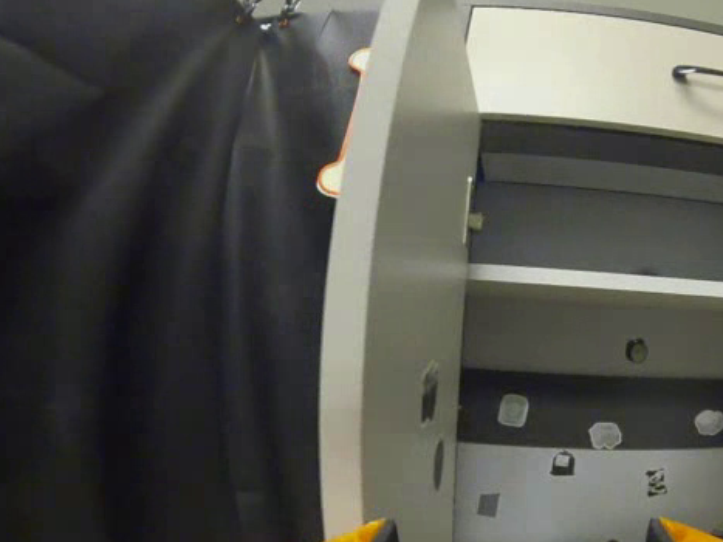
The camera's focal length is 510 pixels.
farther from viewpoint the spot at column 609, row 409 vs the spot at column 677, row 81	The spot at column 609, row 409
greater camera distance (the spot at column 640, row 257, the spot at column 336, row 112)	The spot at column 336, row 112
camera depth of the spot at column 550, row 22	40.6 centimetres
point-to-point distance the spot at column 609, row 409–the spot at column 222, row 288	60.1 centimetres
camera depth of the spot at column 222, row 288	75.4 centimetres
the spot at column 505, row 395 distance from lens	62.1 centimetres
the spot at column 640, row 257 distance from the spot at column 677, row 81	30.9 centimetres
